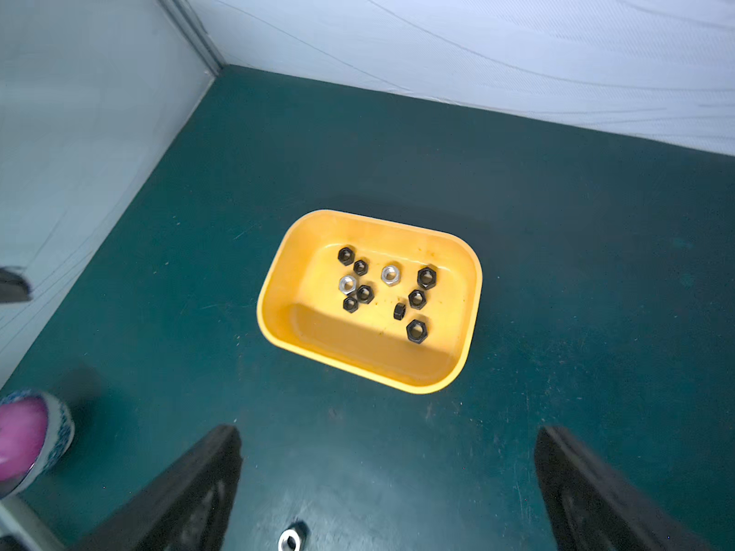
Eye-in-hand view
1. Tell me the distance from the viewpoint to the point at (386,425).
14.1 in
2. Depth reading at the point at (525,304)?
14.5 in
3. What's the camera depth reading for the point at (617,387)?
12.5 in
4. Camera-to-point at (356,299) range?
16.3 in
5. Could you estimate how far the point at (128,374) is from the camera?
18.0 in
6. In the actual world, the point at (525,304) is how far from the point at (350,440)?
10.1 in
